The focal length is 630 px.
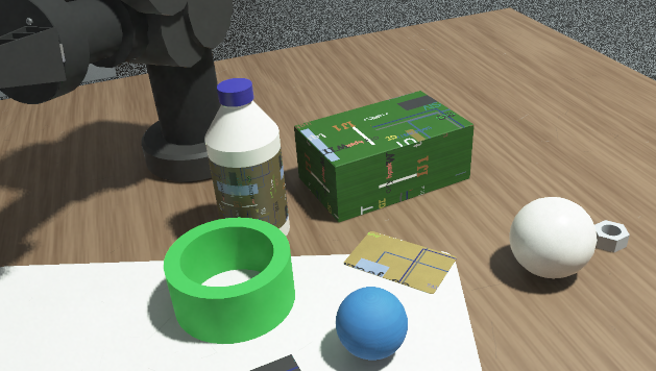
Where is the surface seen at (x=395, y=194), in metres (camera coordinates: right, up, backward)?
(0.067, -0.009, -0.630)

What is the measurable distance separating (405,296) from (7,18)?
14.73 inches

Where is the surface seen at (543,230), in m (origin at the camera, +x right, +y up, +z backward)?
(0.168, -0.035, -0.497)

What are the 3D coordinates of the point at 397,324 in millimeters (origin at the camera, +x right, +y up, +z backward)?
(49, -98, -442)

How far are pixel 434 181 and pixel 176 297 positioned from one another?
29.3 cm

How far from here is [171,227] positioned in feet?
2.048

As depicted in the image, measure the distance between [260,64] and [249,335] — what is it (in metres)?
0.575

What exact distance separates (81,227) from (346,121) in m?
0.292

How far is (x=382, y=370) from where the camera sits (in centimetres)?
45.8

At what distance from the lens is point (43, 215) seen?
0.656 meters

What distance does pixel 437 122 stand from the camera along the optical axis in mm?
639

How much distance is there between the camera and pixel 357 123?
0.648 m

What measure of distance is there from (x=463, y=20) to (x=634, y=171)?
1.643 feet

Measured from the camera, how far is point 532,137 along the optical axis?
73.3cm

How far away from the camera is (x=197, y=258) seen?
21.02 inches

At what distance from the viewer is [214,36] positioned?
64.0cm

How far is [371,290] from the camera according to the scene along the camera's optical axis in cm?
45.4
